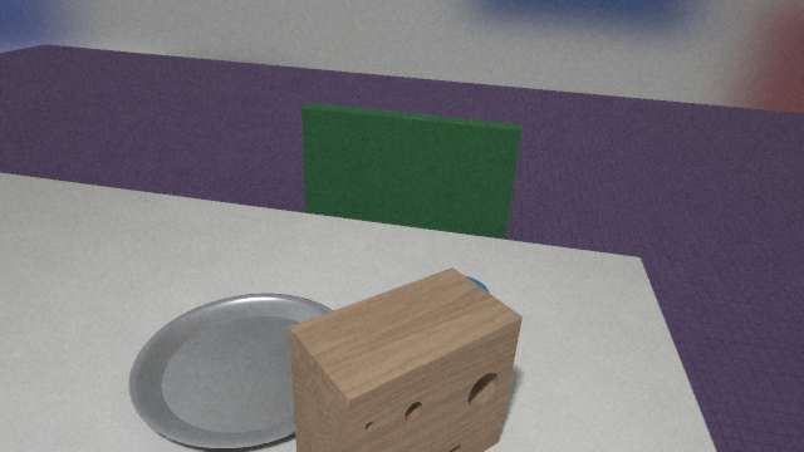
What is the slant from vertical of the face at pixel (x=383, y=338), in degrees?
90°.
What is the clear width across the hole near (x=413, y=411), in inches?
0.4 inches.
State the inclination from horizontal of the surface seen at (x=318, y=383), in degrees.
90°.
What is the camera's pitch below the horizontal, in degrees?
28°.
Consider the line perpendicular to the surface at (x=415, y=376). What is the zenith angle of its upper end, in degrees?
89°.
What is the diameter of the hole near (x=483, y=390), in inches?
0.9 inches.
